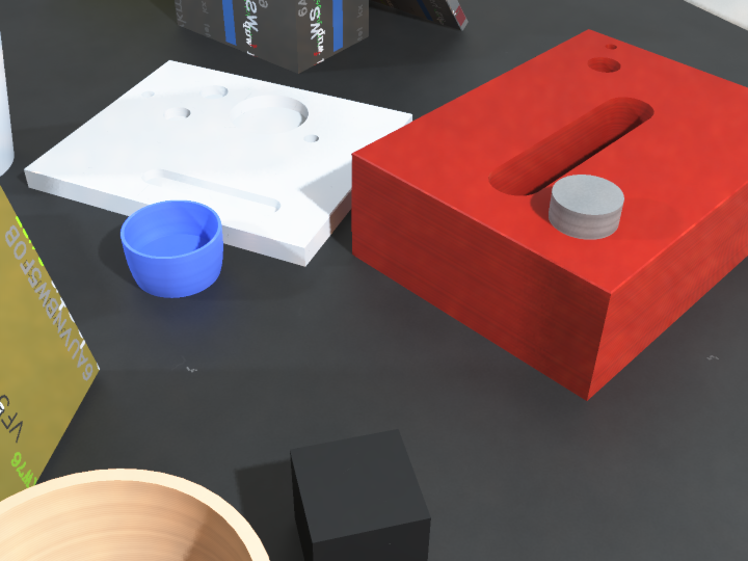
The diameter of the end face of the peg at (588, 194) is 2.4 cm.
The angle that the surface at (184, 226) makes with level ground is 84 degrees.
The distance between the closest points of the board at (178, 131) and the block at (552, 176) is 1.4 cm.
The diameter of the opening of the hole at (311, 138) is 0.7 cm.
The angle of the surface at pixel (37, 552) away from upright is 4 degrees.
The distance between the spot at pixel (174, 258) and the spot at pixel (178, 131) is 11.2 cm.
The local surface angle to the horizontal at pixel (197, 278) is 83 degrees.
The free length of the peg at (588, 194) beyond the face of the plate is 1.0 cm.
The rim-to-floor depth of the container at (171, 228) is 1.6 cm.
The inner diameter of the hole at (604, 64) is 1.5 cm.
